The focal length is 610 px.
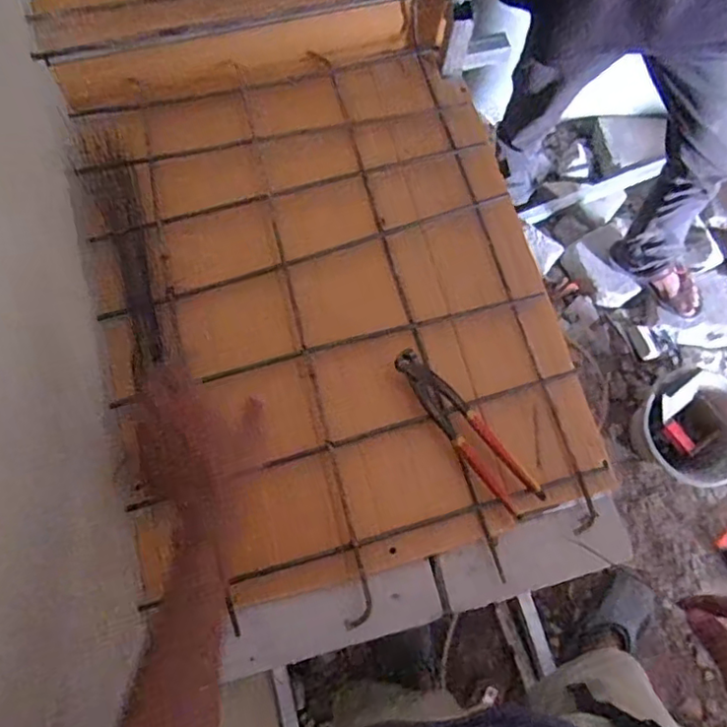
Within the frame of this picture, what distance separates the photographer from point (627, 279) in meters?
1.555

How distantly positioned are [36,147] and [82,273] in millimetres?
178

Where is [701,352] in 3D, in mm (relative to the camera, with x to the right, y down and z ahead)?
(861, -29, 1545)

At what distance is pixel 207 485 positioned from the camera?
66.8cm

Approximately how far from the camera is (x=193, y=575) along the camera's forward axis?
0.629 metres

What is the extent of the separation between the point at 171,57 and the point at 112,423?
50.4 centimetres

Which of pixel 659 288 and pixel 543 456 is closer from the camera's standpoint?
pixel 543 456

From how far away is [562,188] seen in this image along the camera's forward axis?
171.9 cm

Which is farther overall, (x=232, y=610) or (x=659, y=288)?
(x=659, y=288)

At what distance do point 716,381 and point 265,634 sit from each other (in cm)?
119.6

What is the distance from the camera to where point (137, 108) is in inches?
32.28

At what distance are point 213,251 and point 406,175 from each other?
0.275m

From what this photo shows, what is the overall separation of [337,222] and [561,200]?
1.037 meters

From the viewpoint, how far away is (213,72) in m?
0.838

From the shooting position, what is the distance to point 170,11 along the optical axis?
2.638 ft

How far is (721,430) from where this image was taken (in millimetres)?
1382

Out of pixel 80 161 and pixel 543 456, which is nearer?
pixel 543 456

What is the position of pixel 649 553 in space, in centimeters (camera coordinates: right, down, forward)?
(66.2, 43.9, 140.4)

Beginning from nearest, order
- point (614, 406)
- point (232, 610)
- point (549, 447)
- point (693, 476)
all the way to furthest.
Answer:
point (232, 610)
point (549, 447)
point (693, 476)
point (614, 406)

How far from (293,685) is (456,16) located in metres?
1.272

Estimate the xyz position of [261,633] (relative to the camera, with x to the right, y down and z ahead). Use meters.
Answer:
(-0.108, 0.287, 0.645)

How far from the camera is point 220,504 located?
0.666 metres

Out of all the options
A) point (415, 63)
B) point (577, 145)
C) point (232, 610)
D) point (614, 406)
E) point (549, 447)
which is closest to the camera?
point (232, 610)
